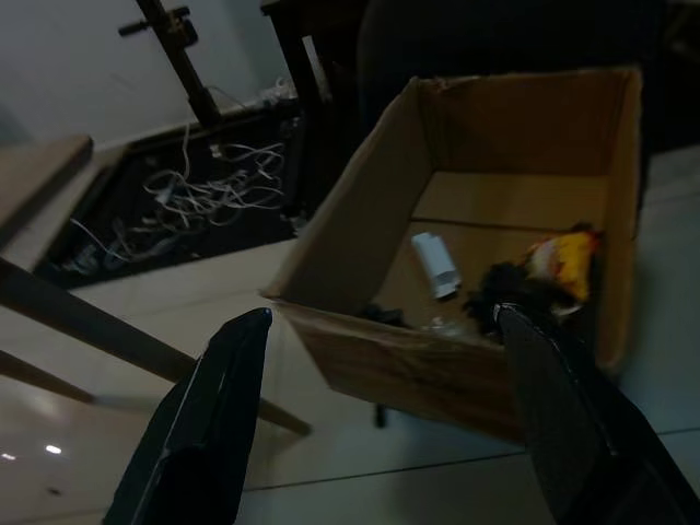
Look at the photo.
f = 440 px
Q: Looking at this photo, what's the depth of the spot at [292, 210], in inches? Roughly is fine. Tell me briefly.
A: The spot at [292, 210] has a depth from the camera of 51in.
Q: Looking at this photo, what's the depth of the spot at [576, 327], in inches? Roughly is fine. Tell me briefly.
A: The spot at [576, 327] has a depth from the camera of 19in.
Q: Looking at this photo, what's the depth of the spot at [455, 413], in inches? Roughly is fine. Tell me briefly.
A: The spot at [455, 413] has a depth from the camera of 18in.
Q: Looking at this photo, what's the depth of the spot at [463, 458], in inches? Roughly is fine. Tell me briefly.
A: The spot at [463, 458] has a depth from the camera of 32in.
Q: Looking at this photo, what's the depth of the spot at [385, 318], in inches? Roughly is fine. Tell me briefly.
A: The spot at [385, 318] has a depth from the camera of 19in.
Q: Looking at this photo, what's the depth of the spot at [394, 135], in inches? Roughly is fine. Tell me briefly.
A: The spot at [394, 135] has a depth from the camera of 25in.
